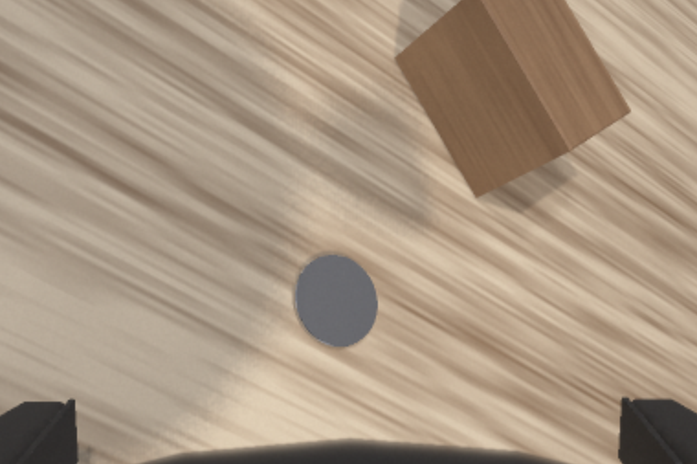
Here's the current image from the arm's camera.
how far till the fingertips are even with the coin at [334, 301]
7.0 centimeters.

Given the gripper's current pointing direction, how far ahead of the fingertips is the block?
8.8 centimeters.

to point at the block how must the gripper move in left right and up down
Right 4.3 centimeters / up 5.3 centimeters.

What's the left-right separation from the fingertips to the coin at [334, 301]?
Left 0.4 centimeters.

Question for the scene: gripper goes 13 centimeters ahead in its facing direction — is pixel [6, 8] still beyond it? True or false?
False.

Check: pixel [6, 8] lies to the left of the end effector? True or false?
True.

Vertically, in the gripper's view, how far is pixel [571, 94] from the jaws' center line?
Up 4.9 centimeters.

